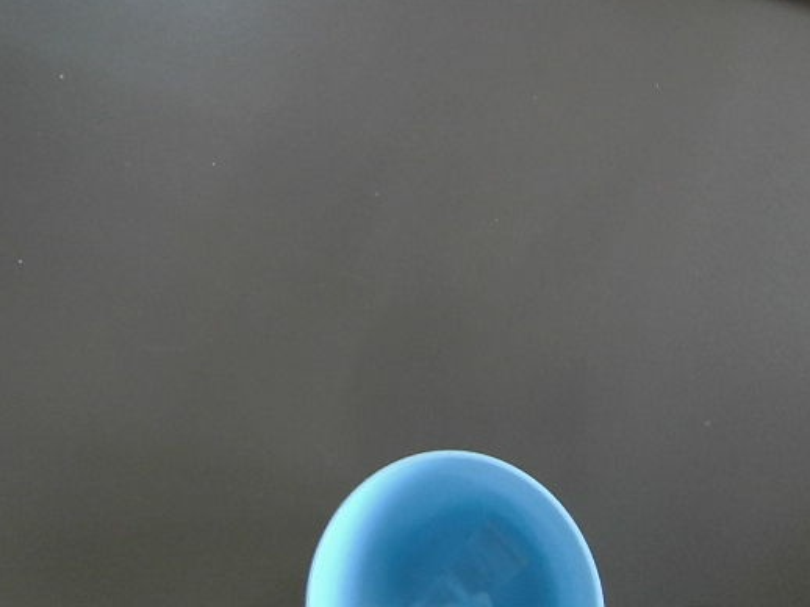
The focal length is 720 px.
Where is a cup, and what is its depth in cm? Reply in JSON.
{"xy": [393, 560], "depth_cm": 23.3}
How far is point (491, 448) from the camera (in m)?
0.280
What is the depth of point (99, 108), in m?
0.375
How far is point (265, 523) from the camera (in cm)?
27.7
